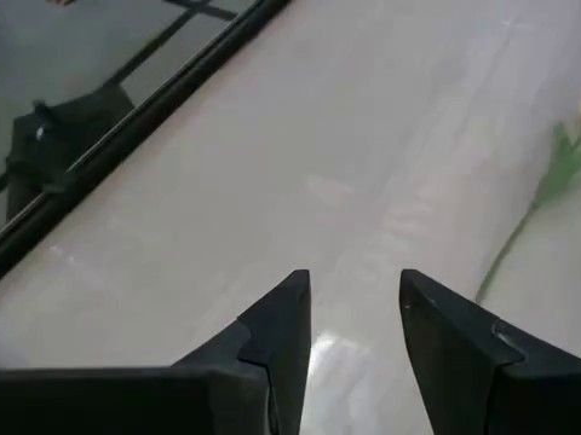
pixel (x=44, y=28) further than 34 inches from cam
yes
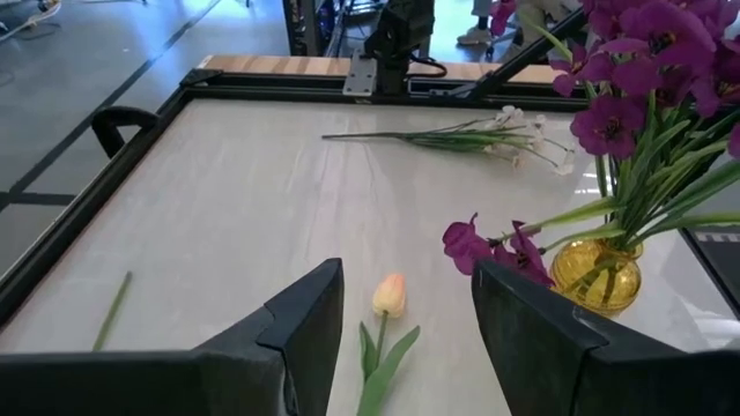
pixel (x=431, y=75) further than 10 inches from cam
yes
